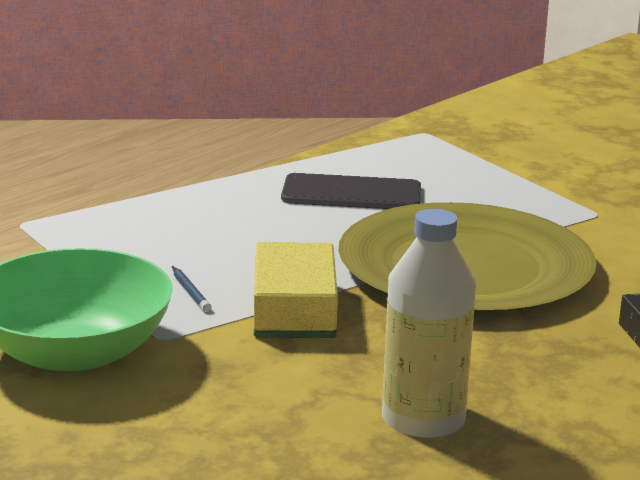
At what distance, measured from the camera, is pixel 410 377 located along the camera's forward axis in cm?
107.0

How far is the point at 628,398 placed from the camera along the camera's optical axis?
114.8cm

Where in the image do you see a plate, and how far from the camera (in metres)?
[490, 246], 1.393 metres

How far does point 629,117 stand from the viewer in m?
1.762

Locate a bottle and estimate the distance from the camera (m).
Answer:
(429, 332), 1.051 m

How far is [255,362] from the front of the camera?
1185 mm

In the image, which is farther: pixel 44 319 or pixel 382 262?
pixel 382 262

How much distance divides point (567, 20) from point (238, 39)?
36.32 inches

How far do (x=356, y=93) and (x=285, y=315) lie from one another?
3.008 meters

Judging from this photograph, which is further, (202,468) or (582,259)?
(582,259)

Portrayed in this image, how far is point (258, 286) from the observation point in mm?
1217

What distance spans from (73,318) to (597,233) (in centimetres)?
52.9

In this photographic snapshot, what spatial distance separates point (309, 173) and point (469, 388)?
1.472 feet

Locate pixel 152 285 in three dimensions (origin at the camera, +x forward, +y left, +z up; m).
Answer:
(1.219, 0.140, -0.038)

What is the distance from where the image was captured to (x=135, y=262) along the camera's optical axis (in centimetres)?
123.5

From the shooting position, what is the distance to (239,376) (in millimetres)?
1163

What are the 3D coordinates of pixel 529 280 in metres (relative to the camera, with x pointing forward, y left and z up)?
(1.327, -0.190, -0.037)

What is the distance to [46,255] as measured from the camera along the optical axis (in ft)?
4.070

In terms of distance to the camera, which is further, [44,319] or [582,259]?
[582,259]
